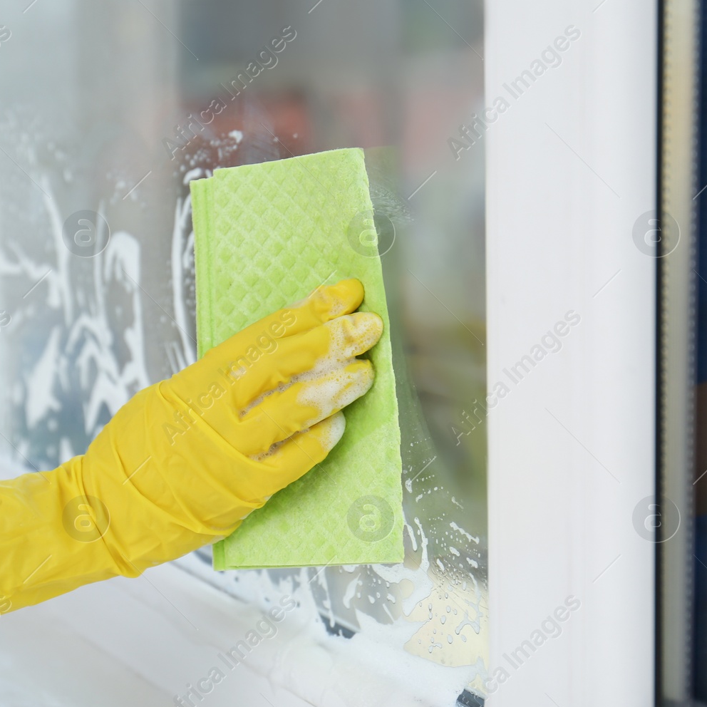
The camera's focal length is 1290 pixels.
**Does the textured microfiber rag measure wider than 8.4 in across?
A) Yes
B) No**
B) No

**Find the distance between the yellow rubber glove near column 127, row 476 and the camera.
A) 25.0 in
B) 37.0 in**
A) 25.0 in

**The textured microfiber rag length?
A) 7.7 in
B) 5.4 in**
A) 7.7 in

